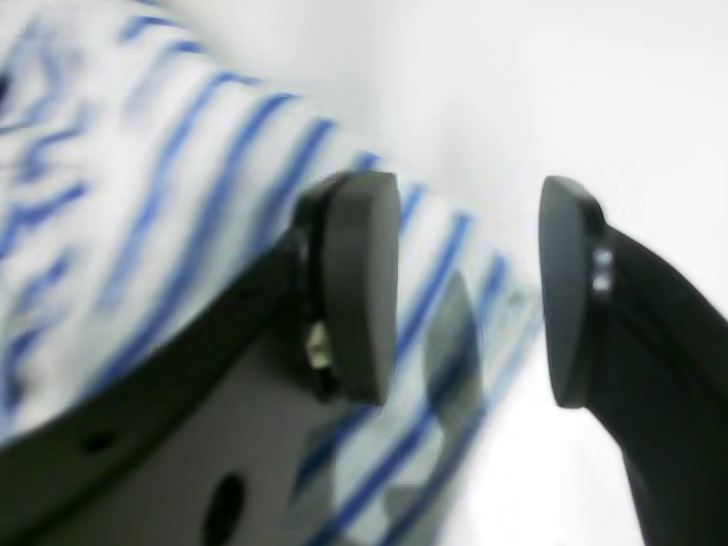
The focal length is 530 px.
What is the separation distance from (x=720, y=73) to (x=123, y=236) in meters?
0.269

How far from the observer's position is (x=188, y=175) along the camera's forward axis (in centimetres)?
22.8

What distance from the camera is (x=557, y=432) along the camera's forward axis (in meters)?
0.198

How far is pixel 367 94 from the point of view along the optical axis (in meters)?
0.231

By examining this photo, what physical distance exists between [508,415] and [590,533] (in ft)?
0.175

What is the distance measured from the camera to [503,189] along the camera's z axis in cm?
21.9

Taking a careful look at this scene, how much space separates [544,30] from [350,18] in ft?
0.289

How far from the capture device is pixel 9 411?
209mm

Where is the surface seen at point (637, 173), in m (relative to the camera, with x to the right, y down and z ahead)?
(0.120, -0.044, 0.216)

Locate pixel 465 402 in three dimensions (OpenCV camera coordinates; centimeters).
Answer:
(3.9, 4.9, 20.0)

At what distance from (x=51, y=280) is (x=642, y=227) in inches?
9.18

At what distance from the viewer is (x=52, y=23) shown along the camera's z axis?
0.806ft

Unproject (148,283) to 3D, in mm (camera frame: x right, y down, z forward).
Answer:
(-79, 4, 218)

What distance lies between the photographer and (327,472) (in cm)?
19.3

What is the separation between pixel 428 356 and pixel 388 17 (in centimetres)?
15.2

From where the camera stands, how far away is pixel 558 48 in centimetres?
22.9

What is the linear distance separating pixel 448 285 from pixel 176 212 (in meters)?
0.111

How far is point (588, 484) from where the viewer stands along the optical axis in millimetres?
194
